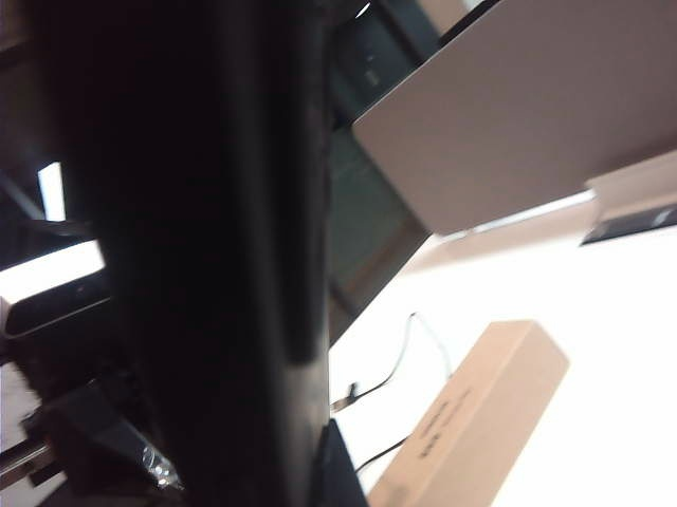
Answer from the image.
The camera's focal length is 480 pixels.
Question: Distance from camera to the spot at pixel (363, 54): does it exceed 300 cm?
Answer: yes

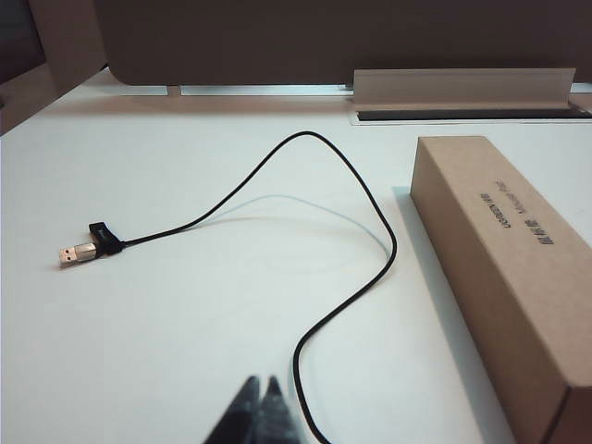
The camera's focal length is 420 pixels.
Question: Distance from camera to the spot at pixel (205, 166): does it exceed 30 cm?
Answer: yes

